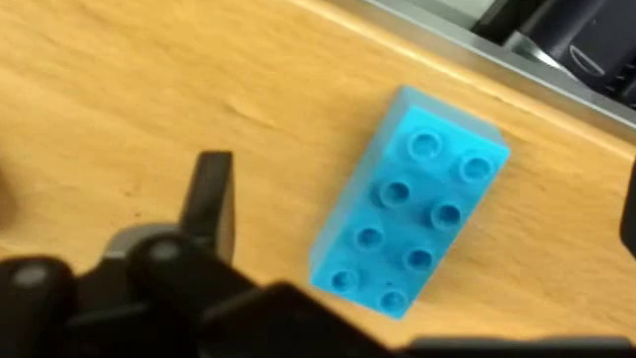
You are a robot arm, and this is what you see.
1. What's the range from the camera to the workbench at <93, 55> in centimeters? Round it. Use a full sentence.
The distance from the camera to the workbench at <93, 55> is 22 cm.
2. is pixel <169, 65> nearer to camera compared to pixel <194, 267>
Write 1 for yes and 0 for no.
0
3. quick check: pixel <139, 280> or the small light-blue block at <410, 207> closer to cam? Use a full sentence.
From the camera's viewpoint, the closer of pixel <139, 280> and the small light-blue block at <410, 207> is pixel <139, 280>.
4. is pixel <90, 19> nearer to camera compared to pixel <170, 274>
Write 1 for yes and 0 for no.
0
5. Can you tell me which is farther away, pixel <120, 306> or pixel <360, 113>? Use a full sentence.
Between pixel <360, 113> and pixel <120, 306>, the one that lies farther from the camera is pixel <360, 113>.
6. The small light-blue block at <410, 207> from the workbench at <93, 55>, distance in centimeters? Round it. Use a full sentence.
The straight-line distance between the small light-blue block at <410, 207> and the workbench at <93, 55> is 11 cm.
